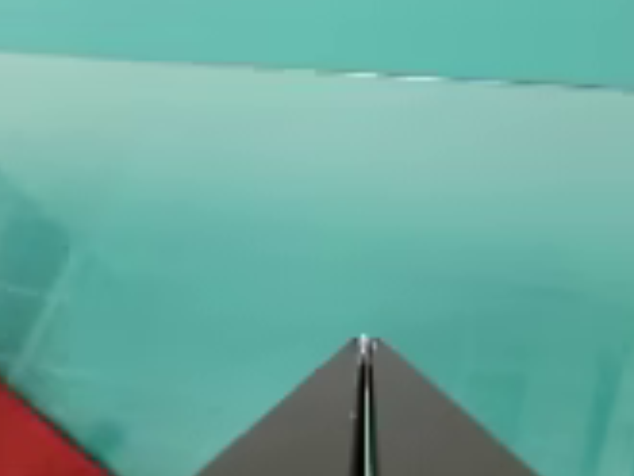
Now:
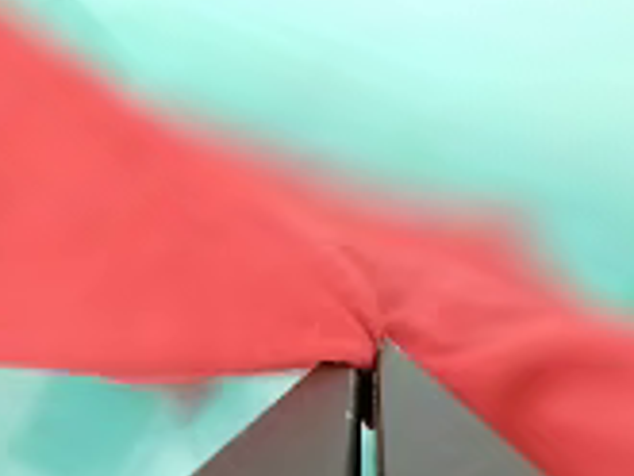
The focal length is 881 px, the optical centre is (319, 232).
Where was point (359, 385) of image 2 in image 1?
on the gripper
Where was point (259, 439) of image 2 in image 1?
on the gripper
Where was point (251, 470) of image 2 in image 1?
on the gripper
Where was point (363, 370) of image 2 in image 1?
on the gripper
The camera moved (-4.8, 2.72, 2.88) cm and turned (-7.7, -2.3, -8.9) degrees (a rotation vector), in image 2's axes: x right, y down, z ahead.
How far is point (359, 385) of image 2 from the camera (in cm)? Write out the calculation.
In image 1: it moves with the camera, so can't triangulate
Depth ≈ 14.8 cm
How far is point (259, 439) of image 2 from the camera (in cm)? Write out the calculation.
In image 1: it moves with the camera, so can't triangulate
Depth ≈ 12.1 cm
